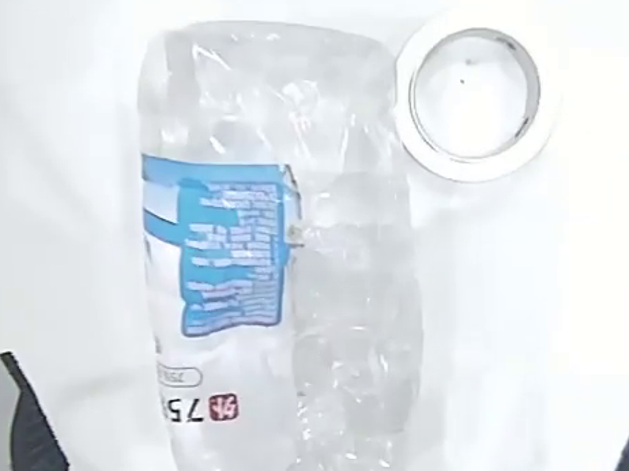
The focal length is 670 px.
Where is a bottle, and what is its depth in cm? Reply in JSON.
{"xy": [282, 285], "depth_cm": 17.2}
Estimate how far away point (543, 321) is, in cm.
22.2
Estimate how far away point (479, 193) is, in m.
0.212
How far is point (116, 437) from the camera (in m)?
0.238
